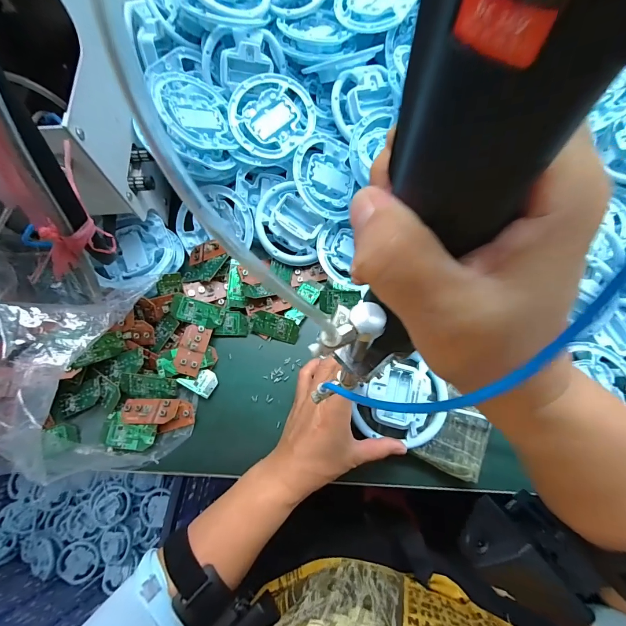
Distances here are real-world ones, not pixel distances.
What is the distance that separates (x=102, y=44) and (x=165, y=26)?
0.414 feet

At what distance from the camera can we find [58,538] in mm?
913

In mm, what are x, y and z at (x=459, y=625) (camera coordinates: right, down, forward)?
(102, 216, 231)

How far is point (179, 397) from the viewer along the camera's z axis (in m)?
0.383

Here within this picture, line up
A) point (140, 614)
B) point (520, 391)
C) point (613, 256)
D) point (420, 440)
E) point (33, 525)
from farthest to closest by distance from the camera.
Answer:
point (33, 525) → point (613, 256) → point (420, 440) → point (140, 614) → point (520, 391)

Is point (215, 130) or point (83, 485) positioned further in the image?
point (83, 485)

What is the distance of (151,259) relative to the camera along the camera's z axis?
1.310 feet

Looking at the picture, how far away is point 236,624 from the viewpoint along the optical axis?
10.37 inches

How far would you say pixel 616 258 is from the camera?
38.2 centimetres

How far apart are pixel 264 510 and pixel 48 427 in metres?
0.267

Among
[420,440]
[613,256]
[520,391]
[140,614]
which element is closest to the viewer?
[520,391]

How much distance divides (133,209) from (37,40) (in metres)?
0.177

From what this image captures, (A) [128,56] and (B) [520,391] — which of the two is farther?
(A) [128,56]

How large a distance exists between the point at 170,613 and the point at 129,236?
376mm

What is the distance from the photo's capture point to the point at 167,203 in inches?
17.78

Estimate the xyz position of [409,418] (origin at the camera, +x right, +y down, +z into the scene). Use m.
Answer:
(0.097, 0.105, 0.332)

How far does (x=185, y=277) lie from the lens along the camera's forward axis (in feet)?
1.385

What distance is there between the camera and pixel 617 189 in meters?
0.424

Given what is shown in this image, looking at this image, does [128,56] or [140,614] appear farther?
[128,56]

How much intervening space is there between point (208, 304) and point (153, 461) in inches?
7.00

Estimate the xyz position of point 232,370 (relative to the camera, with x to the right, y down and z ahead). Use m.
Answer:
(-0.096, 0.069, 0.398)

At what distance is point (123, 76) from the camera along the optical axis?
0.361m

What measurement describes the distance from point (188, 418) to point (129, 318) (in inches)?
5.24
